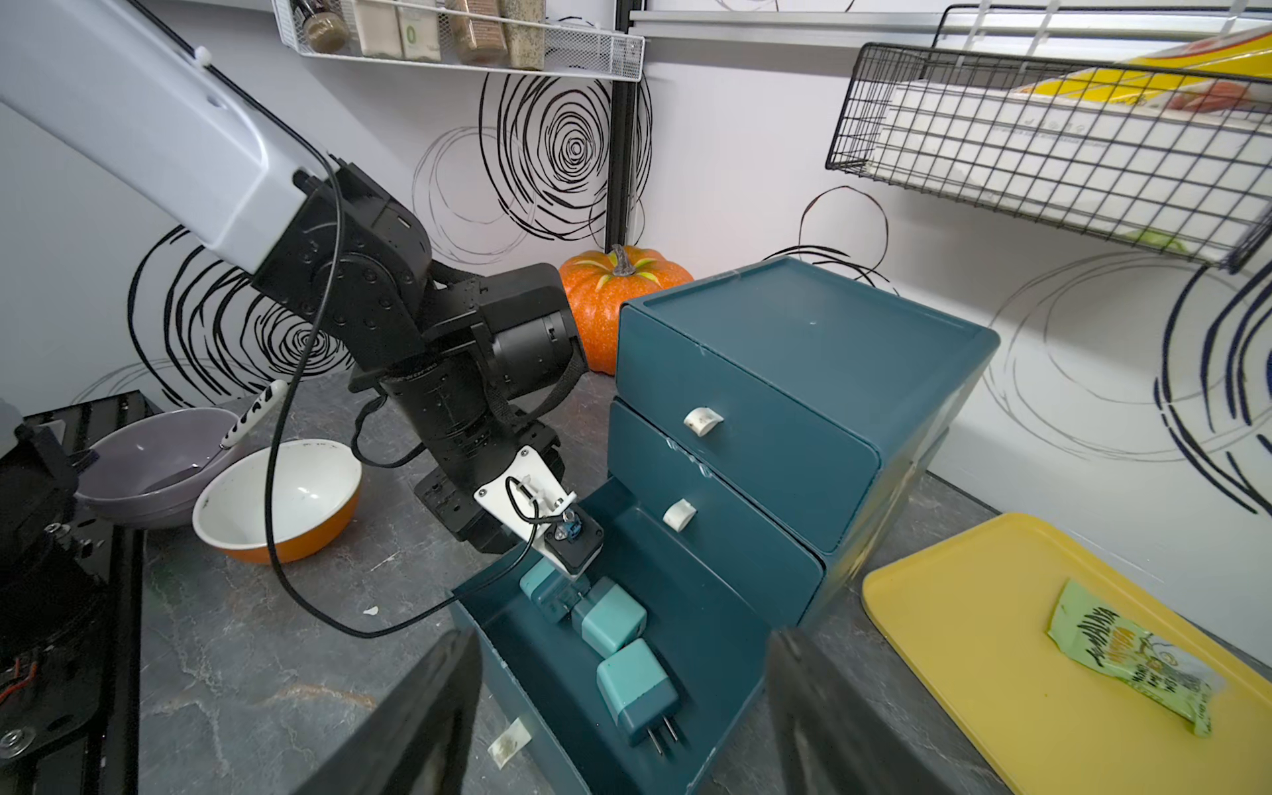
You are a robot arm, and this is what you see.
Input: Where in 3D space is the teal plug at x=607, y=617, relative to the camera? Use the camera axes x right, y down, z forward and give the answer in centimetres.
Output: (-1.2, 15.6, 33.6)
